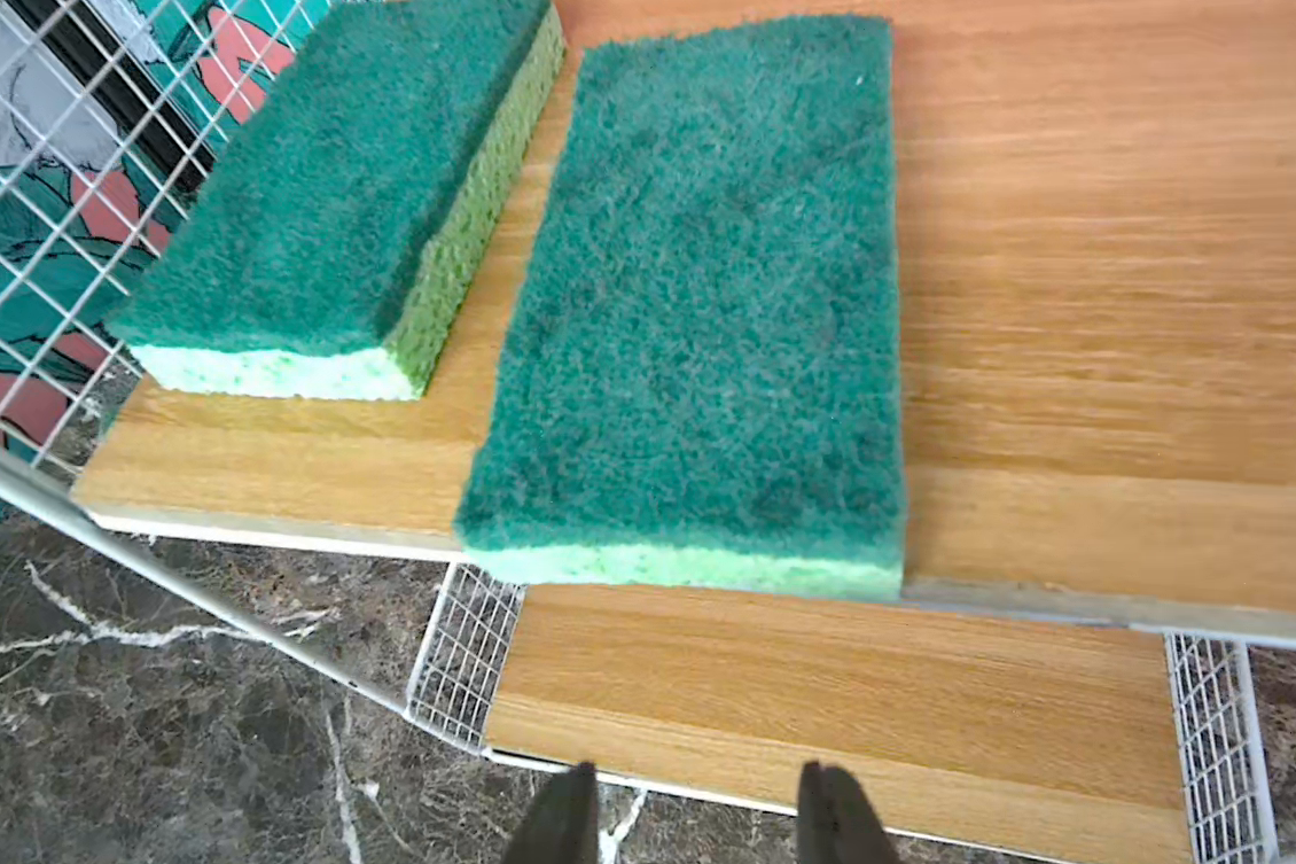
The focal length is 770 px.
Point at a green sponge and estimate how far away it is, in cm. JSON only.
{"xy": [688, 453], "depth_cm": 11.8}
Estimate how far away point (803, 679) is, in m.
0.344
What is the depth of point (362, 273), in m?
0.158
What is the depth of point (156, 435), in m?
0.176
